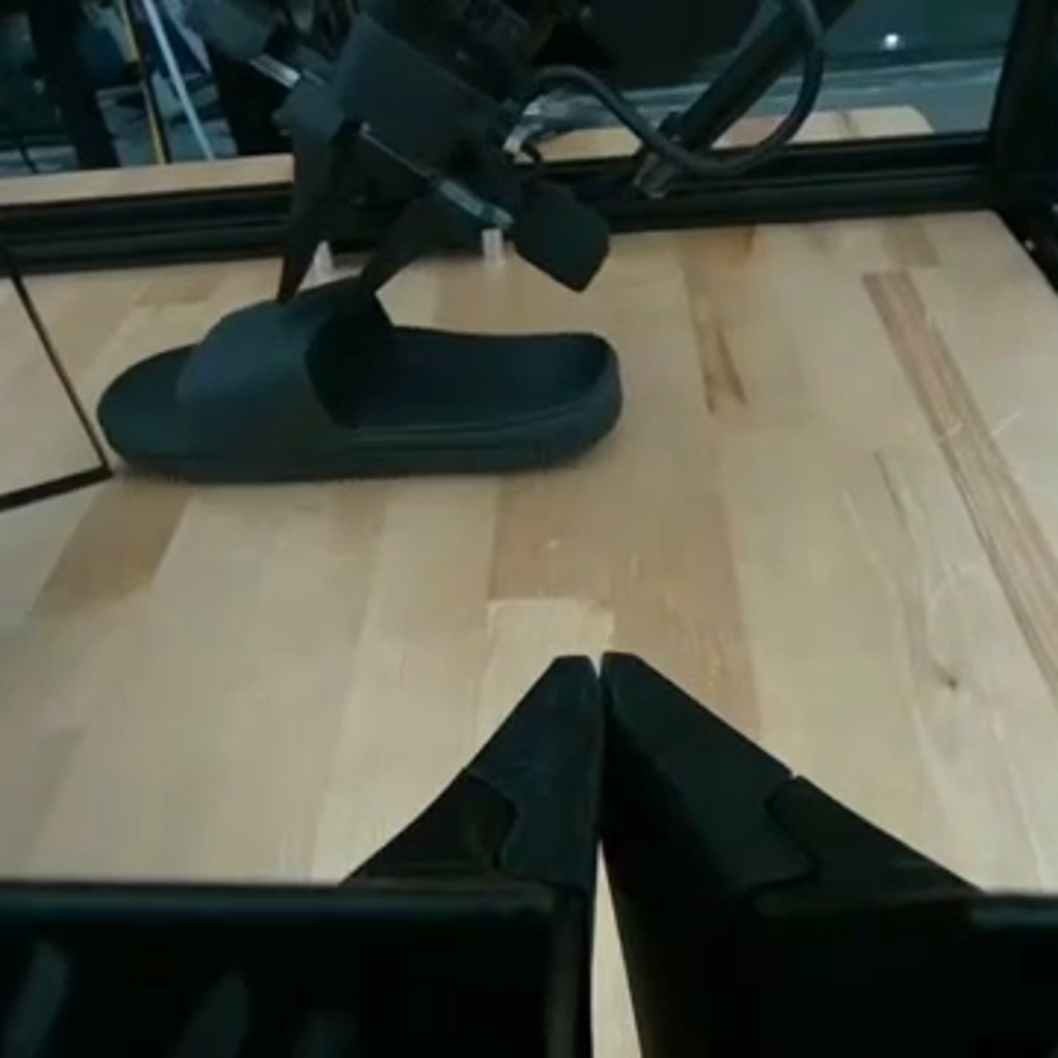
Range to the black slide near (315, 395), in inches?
15.6 inches
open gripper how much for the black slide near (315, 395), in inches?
3.3 inches
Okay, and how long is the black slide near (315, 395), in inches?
9.2 inches
